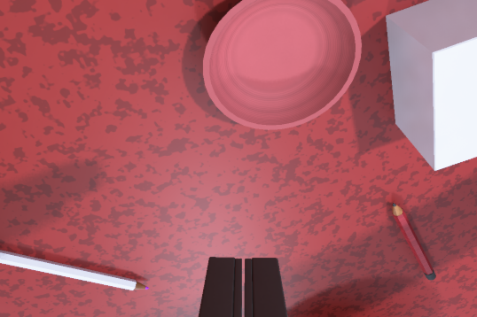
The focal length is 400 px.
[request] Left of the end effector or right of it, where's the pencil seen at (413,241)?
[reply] right
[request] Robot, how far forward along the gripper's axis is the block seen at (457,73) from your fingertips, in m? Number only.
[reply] 0.089
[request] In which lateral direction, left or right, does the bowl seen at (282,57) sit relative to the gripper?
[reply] right
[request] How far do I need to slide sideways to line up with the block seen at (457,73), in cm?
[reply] right: 9.4
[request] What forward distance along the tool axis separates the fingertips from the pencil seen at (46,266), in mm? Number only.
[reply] 119
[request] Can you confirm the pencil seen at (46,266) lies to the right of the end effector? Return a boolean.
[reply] false
